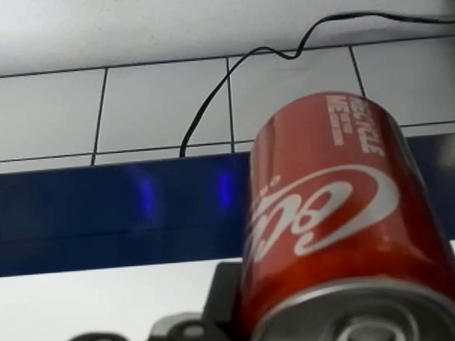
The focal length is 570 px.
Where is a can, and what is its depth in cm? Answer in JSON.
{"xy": [356, 295], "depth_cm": 12.1}
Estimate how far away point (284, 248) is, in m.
0.13
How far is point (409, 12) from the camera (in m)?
0.89
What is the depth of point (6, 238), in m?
0.29
